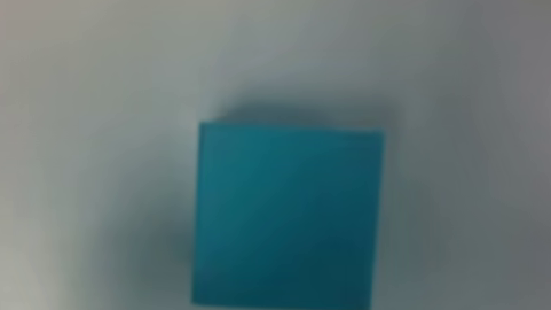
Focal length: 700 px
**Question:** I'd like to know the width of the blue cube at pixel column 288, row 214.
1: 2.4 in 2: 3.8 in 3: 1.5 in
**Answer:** 3

